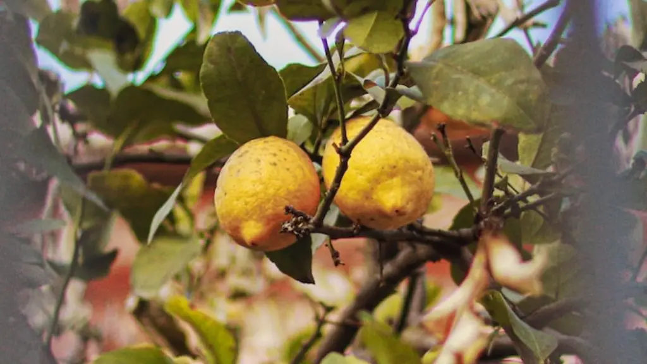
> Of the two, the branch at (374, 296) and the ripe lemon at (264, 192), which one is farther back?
the branch
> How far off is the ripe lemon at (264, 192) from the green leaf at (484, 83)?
15.5 cm
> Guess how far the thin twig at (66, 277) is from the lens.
84.2 cm
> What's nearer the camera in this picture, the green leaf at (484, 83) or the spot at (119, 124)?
the green leaf at (484, 83)
